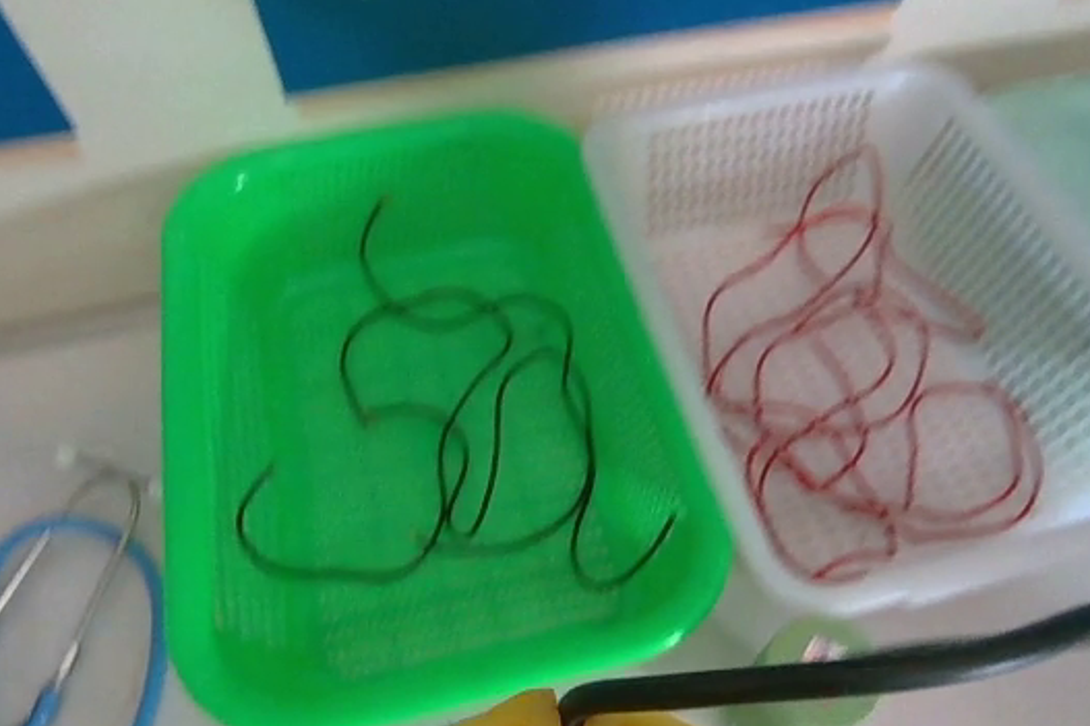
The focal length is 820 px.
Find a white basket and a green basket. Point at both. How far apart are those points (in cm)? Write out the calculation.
White basket: pixel (698, 180), depth ≈ 57.1 cm
Green basket: pixel (298, 656), depth ≈ 43.7 cm
Difference in the image plane ≈ 38.1 cm
Depth difference = 57.1 - 43.7 = 13.4 cm
Distance = sqrt(difference in the image plane^2 + depth difference^2) = sqrt(38.1^2 + 13.4^2) = 40.4 cm
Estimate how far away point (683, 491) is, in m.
0.405
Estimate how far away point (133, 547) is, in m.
0.483
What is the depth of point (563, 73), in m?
0.534
